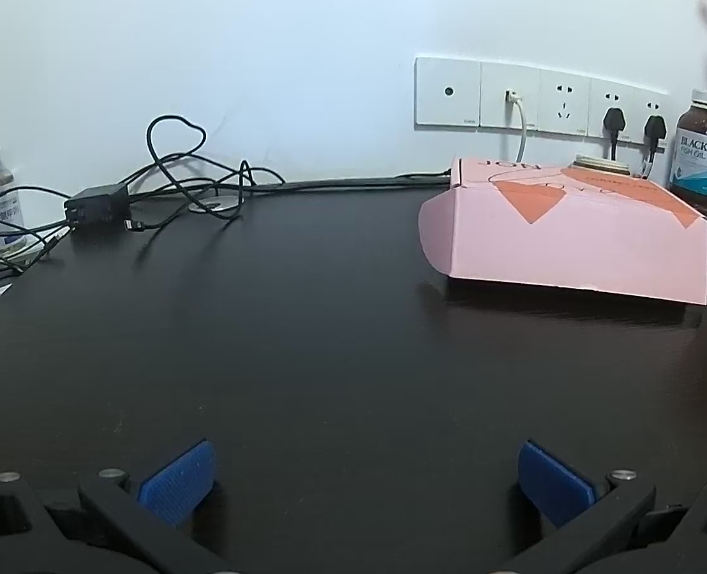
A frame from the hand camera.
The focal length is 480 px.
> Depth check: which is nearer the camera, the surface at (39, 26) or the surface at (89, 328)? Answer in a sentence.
The surface at (39, 26) and the surface at (89, 328) differ in depth, and the closer of them is the surface at (89, 328).
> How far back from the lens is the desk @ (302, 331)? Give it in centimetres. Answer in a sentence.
In camera coordinates, the desk @ (302, 331) has a depth of 24.0 cm.
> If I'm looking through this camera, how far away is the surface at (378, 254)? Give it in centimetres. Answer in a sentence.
The estimated depth of the surface at (378, 254) from the camera is 34.0 cm.
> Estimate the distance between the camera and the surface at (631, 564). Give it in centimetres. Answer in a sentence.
The camera sees the surface at (631, 564) at a depth of 5.4 cm.
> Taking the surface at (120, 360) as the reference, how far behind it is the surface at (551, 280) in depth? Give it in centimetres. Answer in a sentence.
How much farther the surface at (551, 280) is than the surface at (120, 360) from the camera: 5.2 cm.
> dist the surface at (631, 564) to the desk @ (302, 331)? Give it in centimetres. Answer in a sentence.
From the surface at (631, 564) to the desk @ (302, 331) it is 19.9 cm.
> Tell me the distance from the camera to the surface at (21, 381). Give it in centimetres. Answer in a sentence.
The camera is separated from the surface at (21, 381) by 19.6 cm.
